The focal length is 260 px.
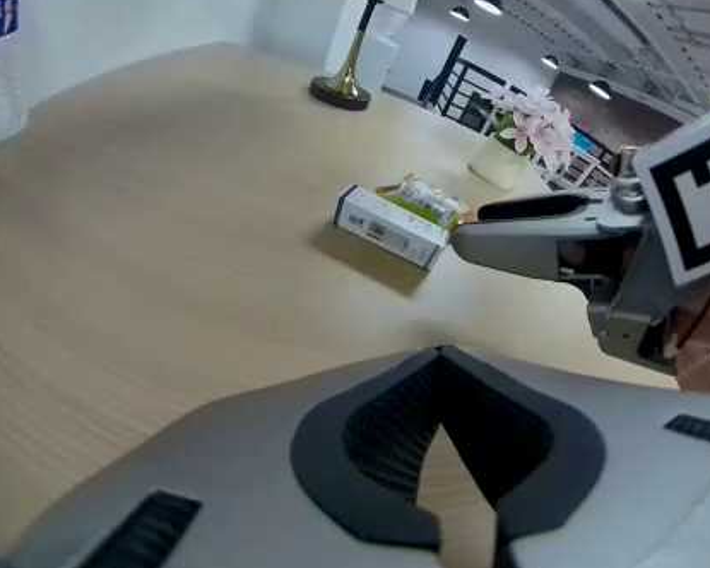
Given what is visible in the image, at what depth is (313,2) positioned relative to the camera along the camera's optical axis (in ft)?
1.936

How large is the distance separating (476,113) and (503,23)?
365.0 centimetres

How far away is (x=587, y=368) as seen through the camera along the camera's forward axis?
20.2 centimetres

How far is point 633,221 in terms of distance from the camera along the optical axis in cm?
7.7

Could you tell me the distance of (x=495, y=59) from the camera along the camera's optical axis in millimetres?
3699

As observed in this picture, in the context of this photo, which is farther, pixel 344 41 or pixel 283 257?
pixel 344 41

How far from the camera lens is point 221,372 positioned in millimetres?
154

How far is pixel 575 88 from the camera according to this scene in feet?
11.847

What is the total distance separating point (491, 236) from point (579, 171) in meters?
4.530

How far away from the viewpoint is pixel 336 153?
322mm

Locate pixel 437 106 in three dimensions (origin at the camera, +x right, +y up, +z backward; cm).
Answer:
(108.7, 257.8, -302.9)

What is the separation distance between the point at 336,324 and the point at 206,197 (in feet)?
0.530

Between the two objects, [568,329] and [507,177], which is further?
[507,177]

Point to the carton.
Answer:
(389, 224)

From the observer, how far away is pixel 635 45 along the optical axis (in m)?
1.190

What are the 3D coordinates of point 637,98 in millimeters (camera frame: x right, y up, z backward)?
(5571, 3545, -2194)

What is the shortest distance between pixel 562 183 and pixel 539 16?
13.070 ft

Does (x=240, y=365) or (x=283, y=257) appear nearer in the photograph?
(x=240, y=365)
